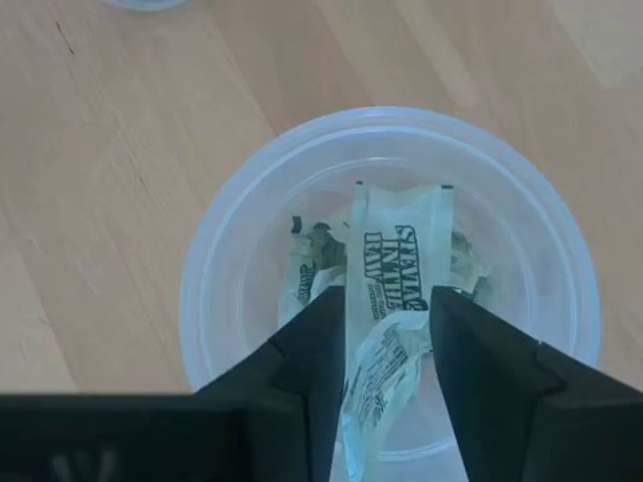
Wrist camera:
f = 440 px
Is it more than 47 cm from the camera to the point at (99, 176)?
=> No
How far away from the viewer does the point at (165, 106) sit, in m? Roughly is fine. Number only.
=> 0.22
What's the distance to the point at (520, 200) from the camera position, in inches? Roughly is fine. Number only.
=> 4
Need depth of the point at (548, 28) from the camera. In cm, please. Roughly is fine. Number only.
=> 20
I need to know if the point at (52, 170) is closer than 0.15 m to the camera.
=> No
